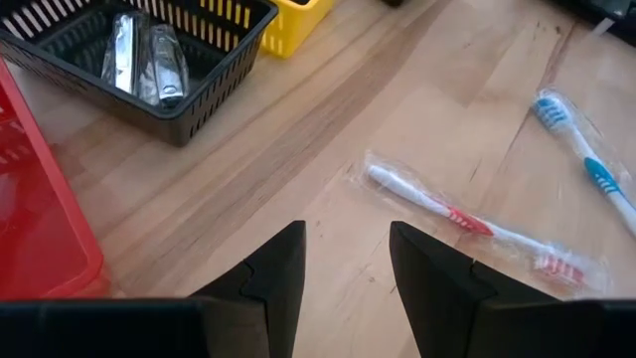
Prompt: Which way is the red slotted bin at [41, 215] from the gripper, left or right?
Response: left

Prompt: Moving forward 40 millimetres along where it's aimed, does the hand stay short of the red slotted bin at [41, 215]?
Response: yes

